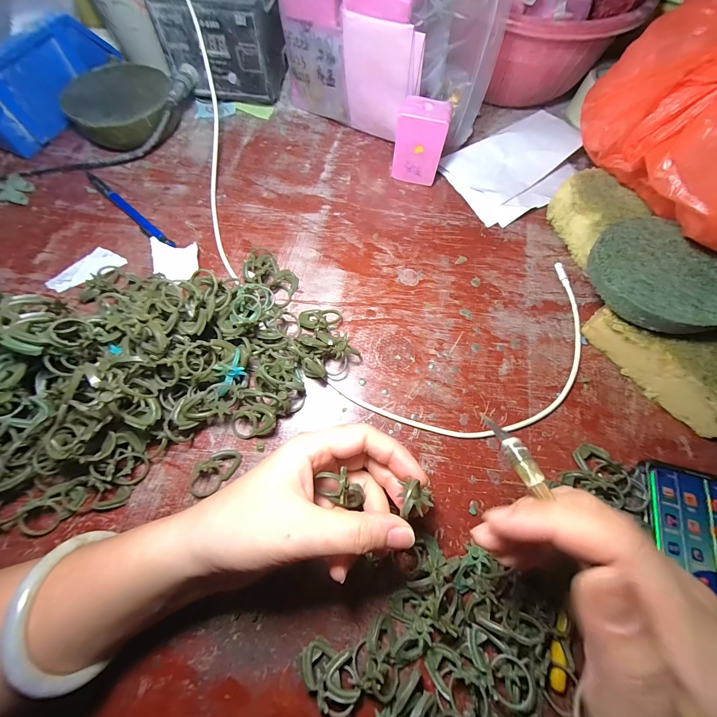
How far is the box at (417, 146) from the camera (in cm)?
32.1
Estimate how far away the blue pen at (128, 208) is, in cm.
30.7
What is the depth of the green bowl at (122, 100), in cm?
33.9
